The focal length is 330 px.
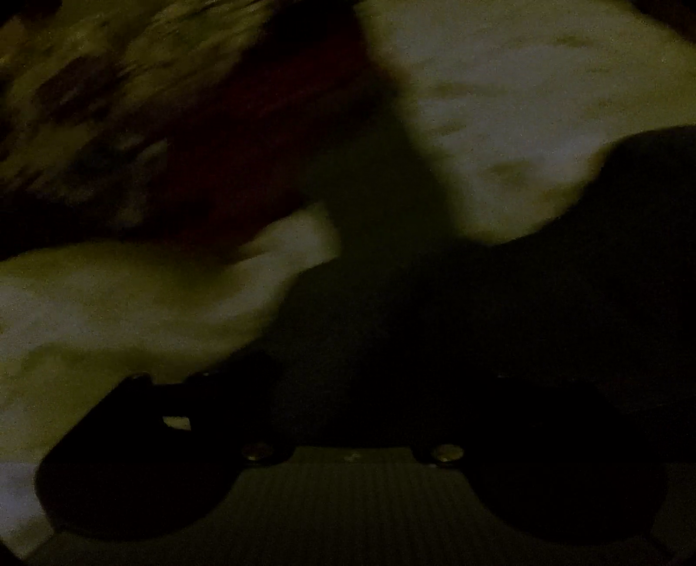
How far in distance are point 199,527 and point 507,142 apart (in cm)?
31.0

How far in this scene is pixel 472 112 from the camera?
11.11 inches

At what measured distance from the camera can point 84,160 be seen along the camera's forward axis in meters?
0.183

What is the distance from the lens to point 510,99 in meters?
0.270

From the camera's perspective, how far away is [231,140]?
289 mm

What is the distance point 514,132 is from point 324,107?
19.4cm

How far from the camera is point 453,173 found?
244 mm

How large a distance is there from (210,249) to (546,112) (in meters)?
0.361

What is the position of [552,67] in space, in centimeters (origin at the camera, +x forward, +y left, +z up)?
(26.9, -24.1, 26.0)

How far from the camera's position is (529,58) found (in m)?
0.293

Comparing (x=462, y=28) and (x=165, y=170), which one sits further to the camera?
(x=462, y=28)

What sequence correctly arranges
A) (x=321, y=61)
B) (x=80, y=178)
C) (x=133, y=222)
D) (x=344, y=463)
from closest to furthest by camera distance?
(x=344, y=463) → (x=80, y=178) → (x=133, y=222) → (x=321, y=61)

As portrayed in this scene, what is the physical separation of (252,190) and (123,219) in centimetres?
13.1

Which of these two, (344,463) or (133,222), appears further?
(133,222)

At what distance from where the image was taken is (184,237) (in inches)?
11.64

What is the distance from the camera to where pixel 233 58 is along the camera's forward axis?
274 mm

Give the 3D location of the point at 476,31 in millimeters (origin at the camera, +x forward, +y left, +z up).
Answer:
(373, -199, 403)

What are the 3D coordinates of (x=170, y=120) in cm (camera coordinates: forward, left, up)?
(25.4, 17.6, 16.0)

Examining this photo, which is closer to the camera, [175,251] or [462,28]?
[175,251]

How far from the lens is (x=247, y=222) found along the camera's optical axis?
0.310 meters

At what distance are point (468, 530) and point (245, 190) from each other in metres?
0.320

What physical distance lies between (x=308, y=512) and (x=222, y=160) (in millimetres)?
317

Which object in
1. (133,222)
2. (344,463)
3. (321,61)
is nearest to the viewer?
(344,463)
